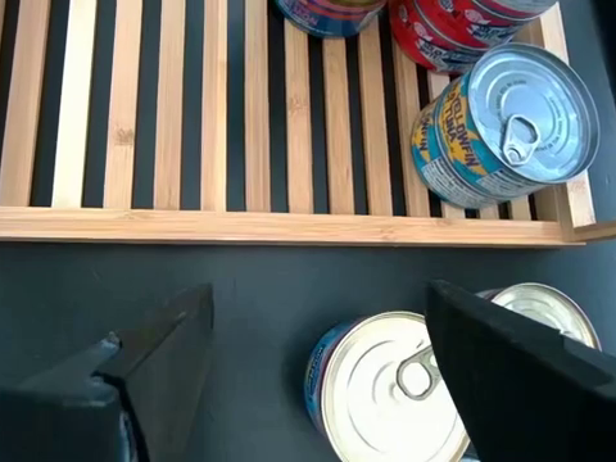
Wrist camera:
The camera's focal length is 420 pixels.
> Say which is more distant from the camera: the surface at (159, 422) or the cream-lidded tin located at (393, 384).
the cream-lidded tin located at (393, 384)
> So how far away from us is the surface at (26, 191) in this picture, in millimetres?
220 millimetres
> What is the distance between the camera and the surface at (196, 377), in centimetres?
8.9 centimetres
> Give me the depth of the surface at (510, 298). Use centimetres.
25.9 centimetres
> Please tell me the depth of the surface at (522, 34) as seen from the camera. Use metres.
0.339 metres
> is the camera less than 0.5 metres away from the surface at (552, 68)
yes
